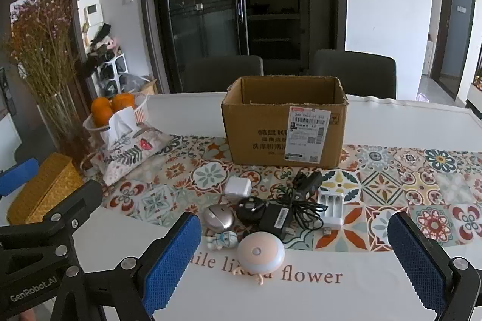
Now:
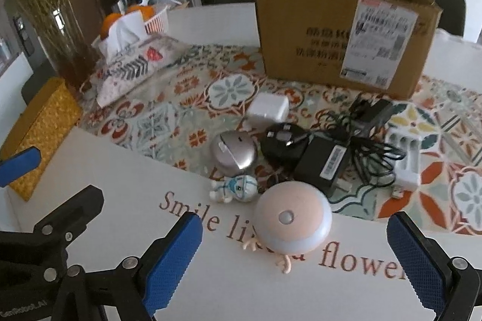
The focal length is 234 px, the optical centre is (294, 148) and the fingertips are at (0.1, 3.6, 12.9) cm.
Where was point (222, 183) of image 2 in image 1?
[214, 237]
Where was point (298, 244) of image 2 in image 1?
[266, 265]
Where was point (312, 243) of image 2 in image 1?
[275, 264]
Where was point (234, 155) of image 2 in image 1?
[220, 220]
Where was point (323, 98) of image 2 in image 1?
[274, 176]
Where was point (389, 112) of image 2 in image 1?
[319, 180]
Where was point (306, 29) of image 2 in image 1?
[257, 131]
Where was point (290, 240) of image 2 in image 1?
[261, 263]
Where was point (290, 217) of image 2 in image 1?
[259, 251]
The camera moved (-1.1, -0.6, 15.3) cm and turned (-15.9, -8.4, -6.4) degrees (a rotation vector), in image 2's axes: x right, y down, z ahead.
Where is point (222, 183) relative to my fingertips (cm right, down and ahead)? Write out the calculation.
In image 1: (214, 237)
Lens distortion: too large to triangulate
Depth by eye ≈ 23.5 cm
Right of the camera ≈ -7.5 cm
Down from the camera ≈ 3.7 cm
From the fingertips = (right, down, depth) − fingertips = (-7.5, 3.7, 23.5) − (0.1, 3.6, 12.9) = (-7.6, 0.1, 10.6) cm
Is that point where the fingertips would close? no
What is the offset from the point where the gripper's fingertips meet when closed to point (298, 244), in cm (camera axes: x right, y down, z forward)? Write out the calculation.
In image 1: (266, 265)
Lens distortion: too large to triangulate
Depth by eye ≈ 18.5 cm
Right of the camera ≈ 0.4 cm
Down from the camera ≈ 8.1 cm
From the fingertips = (right, down, depth) − fingertips = (0.4, 8.1, 18.5) − (0.1, 3.6, 12.9) = (0.3, 4.5, 5.6) cm
Is that point where the fingertips would close? no
